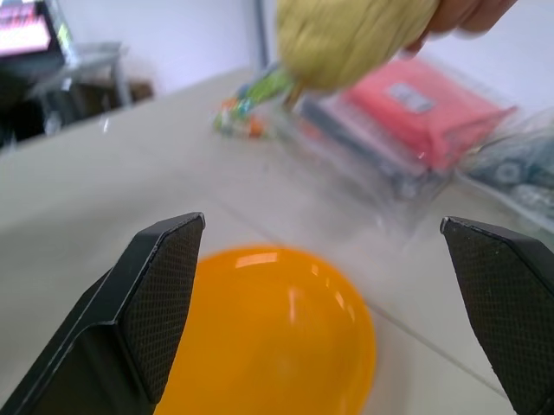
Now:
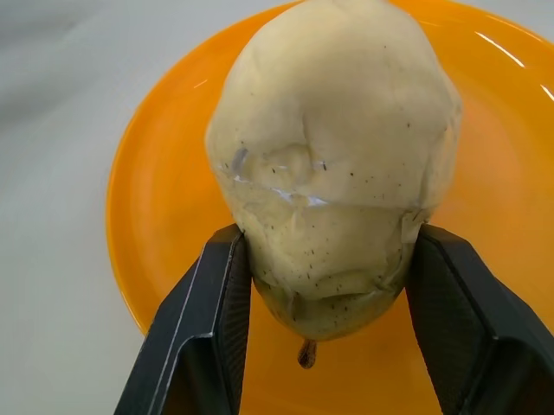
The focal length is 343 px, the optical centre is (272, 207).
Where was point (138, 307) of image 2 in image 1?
out of view
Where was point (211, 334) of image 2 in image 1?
on the gripper
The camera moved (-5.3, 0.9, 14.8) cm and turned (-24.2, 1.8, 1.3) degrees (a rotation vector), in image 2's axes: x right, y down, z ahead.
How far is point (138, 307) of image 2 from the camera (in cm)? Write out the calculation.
In image 1: out of view, so can't triangulate
Depth by eye ≈ 11.6 cm
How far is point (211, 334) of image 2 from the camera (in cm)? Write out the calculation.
In image 1: it moves with the camera, so can't triangulate
Depth by eye ≈ 5.8 cm
